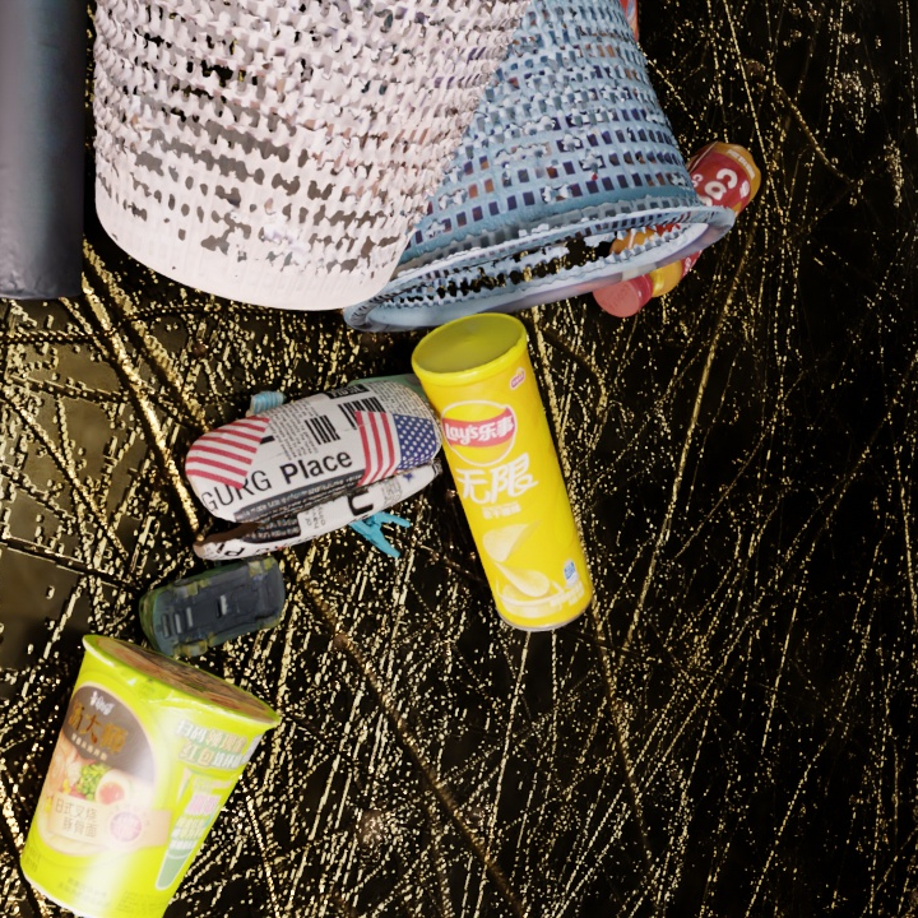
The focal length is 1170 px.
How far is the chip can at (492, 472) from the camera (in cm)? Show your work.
Edges: (460, 317), (562, 626)
Actual size parallel to the image plane ≈ 21.2 cm
Apparent size = sqrt((562 - 460)^2 + (626 - 317)^2) = 325 px
Depth = focal length * actual size / apparent size = 1170 * 21.2 / 325 = 76.3 cm
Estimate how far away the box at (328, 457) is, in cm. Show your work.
Edges: (184, 467), (440, 468)
Actual size parallel to the image plane ≈ 14.9 cm
Apparent size = sqrt((440 - 184)^2 + (468 - 467)^2) = 256 px
Depth = focal length * actual size / apparent size = 1170 * 14.9 / 256 = 68.1 cm
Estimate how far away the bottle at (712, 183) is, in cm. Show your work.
Edges: (747, 151), (605, 312)
Actual size parallel to the image plane ≈ 16.3 cm
Apparent size = sqrt((747 - 605)^2 + (312 - 151)^2) = 215 px
Depth = focal length * actual size / apparent size = 1170 * 16.3 / 215 = 88.7 cm
